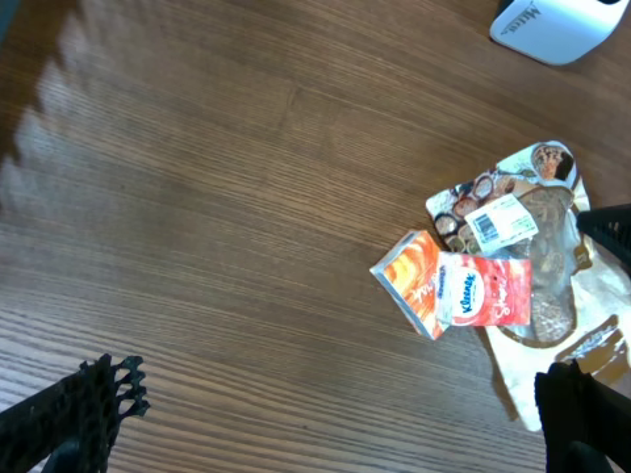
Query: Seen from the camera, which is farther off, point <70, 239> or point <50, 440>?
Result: point <70, 239>
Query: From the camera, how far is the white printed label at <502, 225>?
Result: 346 mm
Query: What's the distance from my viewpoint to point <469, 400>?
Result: 365 mm
